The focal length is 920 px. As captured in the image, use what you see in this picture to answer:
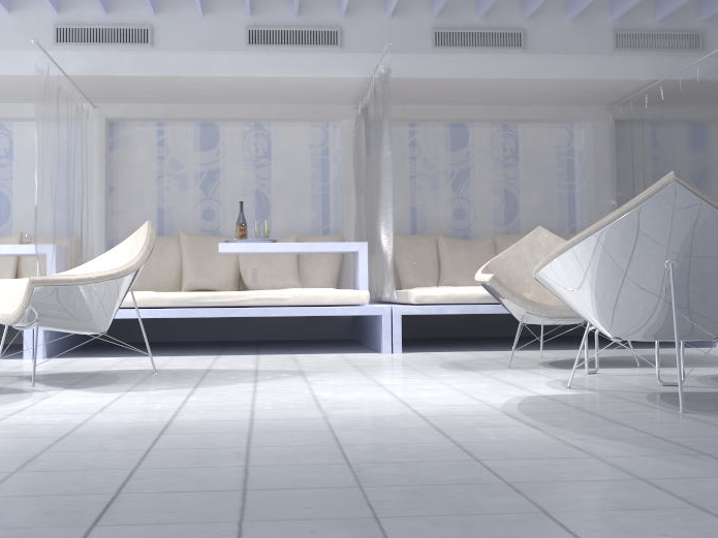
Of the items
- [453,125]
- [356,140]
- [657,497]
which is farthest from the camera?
[453,125]

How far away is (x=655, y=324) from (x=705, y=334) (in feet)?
0.55

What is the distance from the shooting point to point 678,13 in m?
7.11

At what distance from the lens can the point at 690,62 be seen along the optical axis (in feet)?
23.3

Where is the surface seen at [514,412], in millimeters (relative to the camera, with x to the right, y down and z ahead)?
(491, 452, 2917)

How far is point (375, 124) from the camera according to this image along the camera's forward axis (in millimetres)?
6361

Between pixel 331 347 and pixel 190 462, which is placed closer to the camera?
pixel 190 462

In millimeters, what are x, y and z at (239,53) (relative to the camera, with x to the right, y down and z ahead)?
(-891, -1605, 6747)

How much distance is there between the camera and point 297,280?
7.48 m

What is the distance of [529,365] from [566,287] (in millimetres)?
1601

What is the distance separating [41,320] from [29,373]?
0.67 m

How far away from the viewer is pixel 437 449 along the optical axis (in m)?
2.24

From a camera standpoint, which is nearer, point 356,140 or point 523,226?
point 356,140

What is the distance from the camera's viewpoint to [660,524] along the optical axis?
4.97 feet

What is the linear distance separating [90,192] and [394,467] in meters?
5.98

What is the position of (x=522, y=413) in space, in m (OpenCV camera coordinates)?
(0.51, 0.45, 2.89)

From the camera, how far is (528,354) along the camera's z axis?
18.3ft

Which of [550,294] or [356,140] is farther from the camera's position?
[356,140]

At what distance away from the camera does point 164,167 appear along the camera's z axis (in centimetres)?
785

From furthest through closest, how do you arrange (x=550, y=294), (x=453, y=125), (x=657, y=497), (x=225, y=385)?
(x=453, y=125) → (x=550, y=294) → (x=225, y=385) → (x=657, y=497)

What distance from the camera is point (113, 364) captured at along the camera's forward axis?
5138 millimetres

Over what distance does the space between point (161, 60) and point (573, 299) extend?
4.39 m

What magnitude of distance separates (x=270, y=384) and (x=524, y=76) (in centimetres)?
400
